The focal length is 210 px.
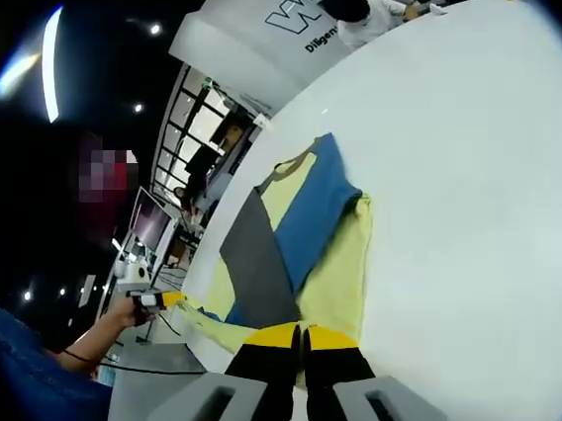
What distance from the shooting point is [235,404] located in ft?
0.13

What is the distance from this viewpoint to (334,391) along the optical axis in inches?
1.73

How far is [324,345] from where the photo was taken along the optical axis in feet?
0.25

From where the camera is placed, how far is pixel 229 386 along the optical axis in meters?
0.05

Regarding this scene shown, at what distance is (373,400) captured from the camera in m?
0.04
